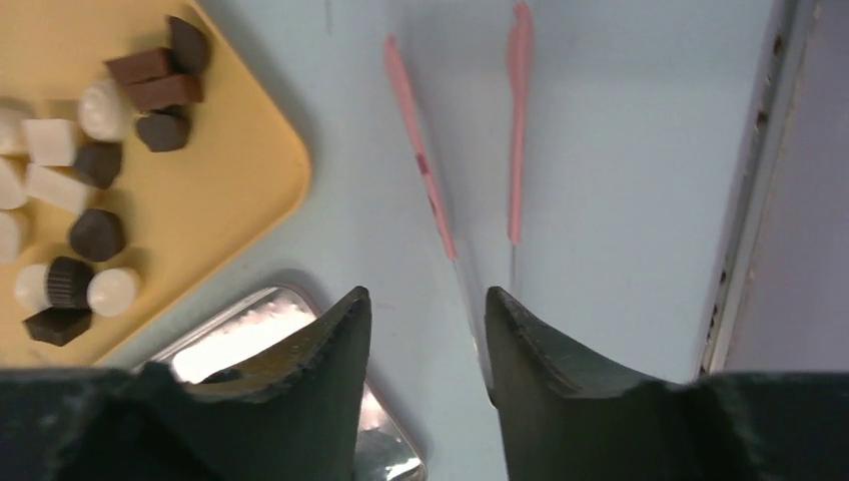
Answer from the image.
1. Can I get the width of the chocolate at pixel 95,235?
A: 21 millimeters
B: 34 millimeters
B
